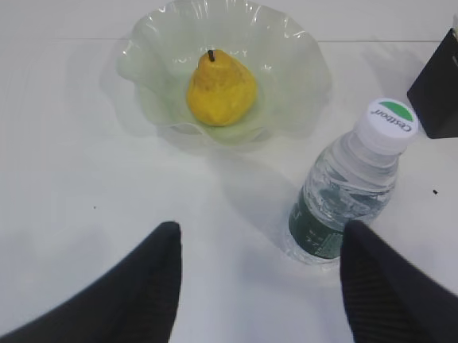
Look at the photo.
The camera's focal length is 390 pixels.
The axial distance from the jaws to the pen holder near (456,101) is 30 centimetres.
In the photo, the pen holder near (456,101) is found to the right of the gripper.
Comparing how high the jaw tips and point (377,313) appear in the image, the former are higher.
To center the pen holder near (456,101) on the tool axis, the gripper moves 21 centimetres to the right and 3 centimetres down.
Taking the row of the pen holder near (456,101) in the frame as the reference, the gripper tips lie below it.
